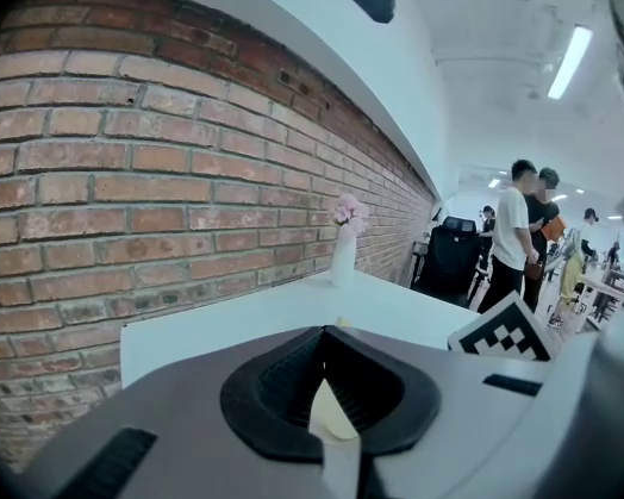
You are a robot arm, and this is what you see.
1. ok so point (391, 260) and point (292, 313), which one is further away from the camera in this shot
point (391, 260)
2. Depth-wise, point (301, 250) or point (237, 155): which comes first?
point (237, 155)
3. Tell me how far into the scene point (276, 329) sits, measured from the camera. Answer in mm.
roughly 373 mm
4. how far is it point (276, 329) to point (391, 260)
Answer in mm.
roughly 1284 mm
